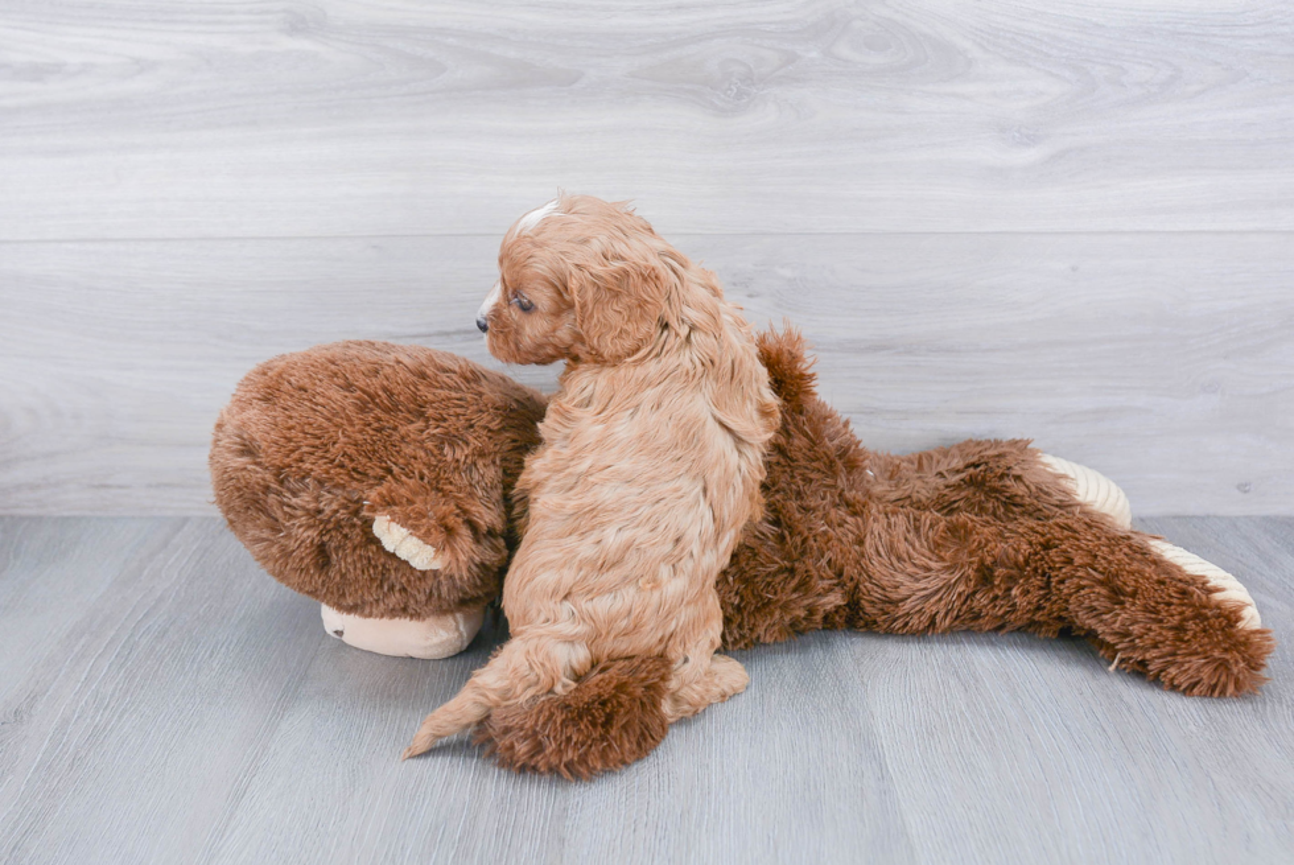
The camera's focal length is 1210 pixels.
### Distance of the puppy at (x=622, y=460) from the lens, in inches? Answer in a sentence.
As far as I can tell, the puppy at (x=622, y=460) is 26.2 inches from the camera.

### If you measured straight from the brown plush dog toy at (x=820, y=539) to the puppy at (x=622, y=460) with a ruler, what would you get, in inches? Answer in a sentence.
From the brown plush dog toy at (x=820, y=539) to the puppy at (x=622, y=460) it is 7.2 inches.

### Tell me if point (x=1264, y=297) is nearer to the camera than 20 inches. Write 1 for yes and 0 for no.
0

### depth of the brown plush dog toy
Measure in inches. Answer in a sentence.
The range from the camera to the brown plush dog toy is 31.0 inches.

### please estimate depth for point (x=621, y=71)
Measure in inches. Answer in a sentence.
From the viewpoint of this photo, point (x=621, y=71) is 32.7 inches away.

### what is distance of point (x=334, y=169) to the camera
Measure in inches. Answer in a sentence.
From where the picture was taken, point (x=334, y=169) is about 33.9 inches away.

